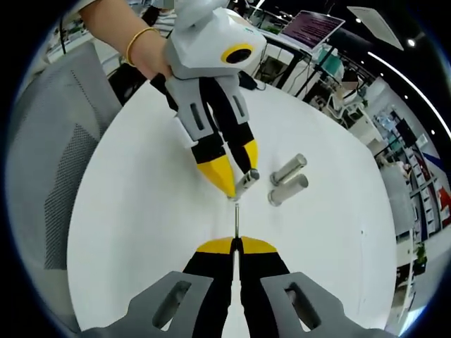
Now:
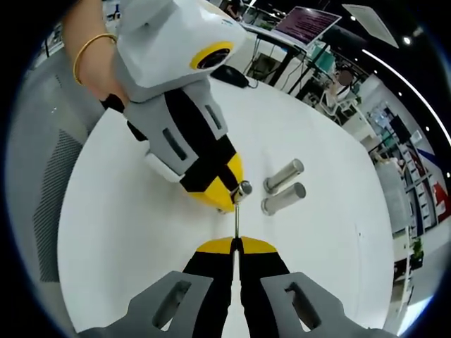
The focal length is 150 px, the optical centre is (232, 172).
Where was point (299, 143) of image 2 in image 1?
[305, 142]
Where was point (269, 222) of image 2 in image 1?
[275, 212]
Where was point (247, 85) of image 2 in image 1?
[255, 87]
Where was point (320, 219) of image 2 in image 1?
[324, 213]
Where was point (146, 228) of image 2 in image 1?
[161, 212]
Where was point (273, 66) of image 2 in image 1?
[280, 69]
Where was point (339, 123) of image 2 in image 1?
[345, 126]
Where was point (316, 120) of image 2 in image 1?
[322, 121]
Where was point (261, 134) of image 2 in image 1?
[268, 133]
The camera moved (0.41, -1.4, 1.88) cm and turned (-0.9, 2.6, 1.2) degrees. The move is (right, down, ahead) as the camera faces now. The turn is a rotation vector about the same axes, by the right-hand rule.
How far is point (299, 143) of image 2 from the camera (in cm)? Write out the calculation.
In image 1: (305, 142)
Lens distortion: too large to triangulate
Depth: about 31.7 cm
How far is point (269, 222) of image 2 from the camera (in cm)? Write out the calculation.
In image 1: (275, 212)
Lens distortion: small
Corrected for the turn = (275, 212) rotated by (0.9, -2.6, -1.2) degrees = (268, 208)
Parallax in y = 208 - 222 = -14 px
Pixels from centre = 208 - 172 = 36 px
Depth = (focal length * move down - pixels from centre * move ahead) / parallax = (150 * (-1.4) - 36 * 1.88) / (-14) = (-210 - 67.68) / (-14) = -277.68 / (-14) = 19.8 cm
